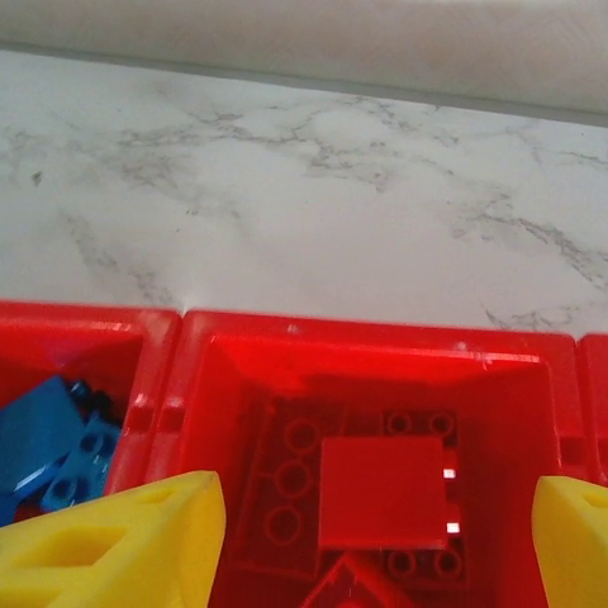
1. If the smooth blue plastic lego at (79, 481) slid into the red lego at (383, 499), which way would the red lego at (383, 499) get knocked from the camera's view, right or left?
Right
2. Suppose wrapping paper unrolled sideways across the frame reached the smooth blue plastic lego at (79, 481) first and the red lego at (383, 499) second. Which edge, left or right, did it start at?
Left
